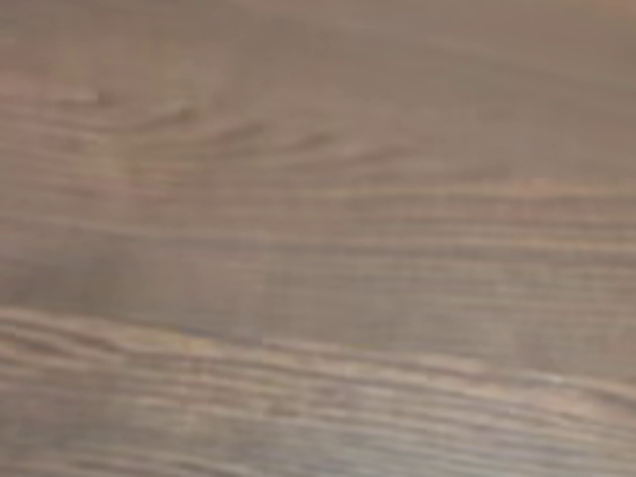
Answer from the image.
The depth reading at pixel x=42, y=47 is 41.8 cm.
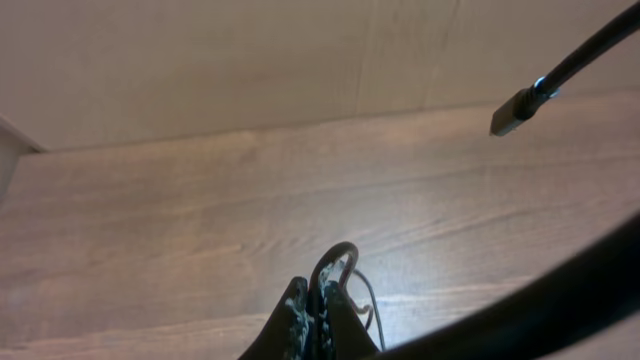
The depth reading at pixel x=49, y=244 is 59.8 cm.
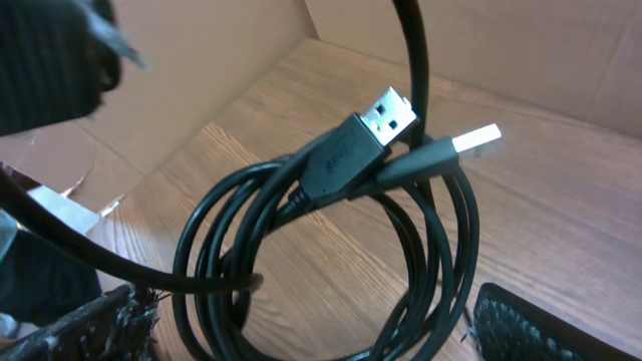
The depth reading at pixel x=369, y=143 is 9.1 cm.
